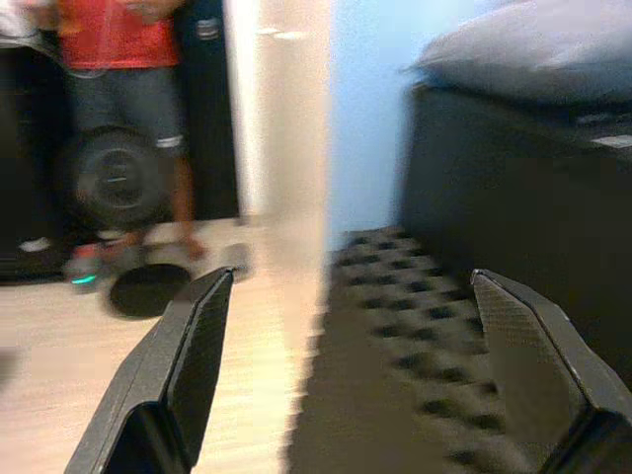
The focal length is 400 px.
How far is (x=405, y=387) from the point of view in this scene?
15.00 inches

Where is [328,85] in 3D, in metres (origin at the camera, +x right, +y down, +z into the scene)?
(0.016, -0.201, 0.552)

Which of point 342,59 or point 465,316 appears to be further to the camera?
point 342,59

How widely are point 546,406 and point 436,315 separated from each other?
1.261ft

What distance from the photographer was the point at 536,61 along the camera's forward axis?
373mm

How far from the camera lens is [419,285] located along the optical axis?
1.652 ft

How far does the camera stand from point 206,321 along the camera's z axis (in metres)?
0.087

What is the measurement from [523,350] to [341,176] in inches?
21.38

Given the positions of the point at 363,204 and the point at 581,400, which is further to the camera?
the point at 363,204

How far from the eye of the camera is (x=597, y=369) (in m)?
0.071

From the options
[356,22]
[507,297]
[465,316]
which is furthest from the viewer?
[356,22]

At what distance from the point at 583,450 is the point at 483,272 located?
0.156 ft

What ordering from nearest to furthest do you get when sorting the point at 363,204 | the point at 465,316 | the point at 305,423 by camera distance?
the point at 465,316, the point at 363,204, the point at 305,423

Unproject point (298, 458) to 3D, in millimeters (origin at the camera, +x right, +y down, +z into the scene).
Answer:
(-35, 450, 797)

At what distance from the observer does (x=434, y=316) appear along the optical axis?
0.447 m

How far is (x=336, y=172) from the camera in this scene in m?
0.614

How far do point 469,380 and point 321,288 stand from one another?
15.33 inches

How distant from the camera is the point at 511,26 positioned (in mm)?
416

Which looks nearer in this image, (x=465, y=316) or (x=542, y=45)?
(x=542, y=45)

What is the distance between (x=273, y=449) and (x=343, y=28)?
0.873 metres

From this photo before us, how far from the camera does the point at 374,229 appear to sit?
66.5cm

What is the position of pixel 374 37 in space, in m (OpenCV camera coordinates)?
(0.077, -0.258, 0.533)

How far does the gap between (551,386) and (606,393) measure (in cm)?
1.1
